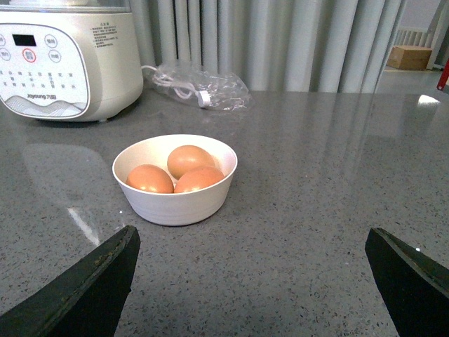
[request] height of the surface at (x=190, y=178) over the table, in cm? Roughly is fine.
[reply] 4 cm
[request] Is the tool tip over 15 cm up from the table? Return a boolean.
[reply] false
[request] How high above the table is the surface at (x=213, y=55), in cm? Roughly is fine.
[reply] 8 cm
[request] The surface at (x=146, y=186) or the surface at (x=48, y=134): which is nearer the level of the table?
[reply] the surface at (x=48, y=134)
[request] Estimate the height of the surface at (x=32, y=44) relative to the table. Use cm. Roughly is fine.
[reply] 13 cm
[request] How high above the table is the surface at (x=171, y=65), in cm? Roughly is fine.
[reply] 6 cm
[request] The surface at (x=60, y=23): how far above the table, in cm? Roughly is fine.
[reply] 15 cm
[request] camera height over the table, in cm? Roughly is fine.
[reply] 18 cm
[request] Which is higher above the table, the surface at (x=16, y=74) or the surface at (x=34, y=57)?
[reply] the surface at (x=34, y=57)
